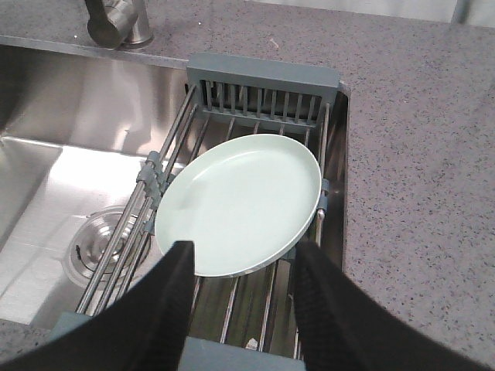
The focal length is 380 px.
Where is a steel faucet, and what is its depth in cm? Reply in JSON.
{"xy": [117, 22], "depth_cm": 42.9}
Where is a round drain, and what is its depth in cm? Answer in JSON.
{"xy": [88, 245], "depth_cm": 52.3}
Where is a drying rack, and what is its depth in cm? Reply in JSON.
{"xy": [272, 102], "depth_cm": 47.0}
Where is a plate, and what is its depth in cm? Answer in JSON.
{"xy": [243, 201], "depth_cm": 38.3}
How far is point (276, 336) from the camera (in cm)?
33.0
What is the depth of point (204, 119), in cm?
49.3
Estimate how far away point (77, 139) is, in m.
0.615
